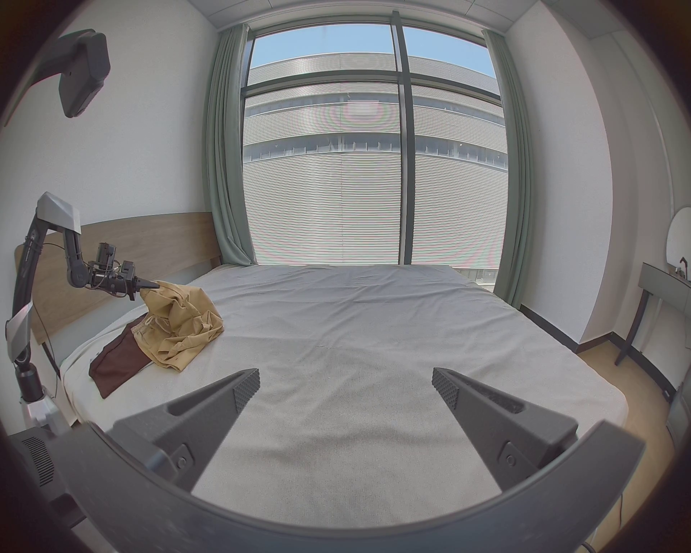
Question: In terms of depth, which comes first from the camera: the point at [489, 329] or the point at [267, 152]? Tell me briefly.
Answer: The point at [489, 329] is nearer the lens.

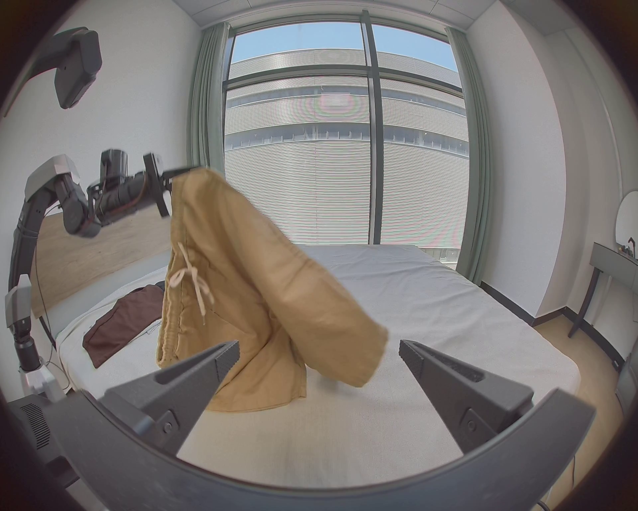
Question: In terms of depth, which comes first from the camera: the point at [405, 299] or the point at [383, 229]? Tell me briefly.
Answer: The point at [405, 299] is nearer the lens.

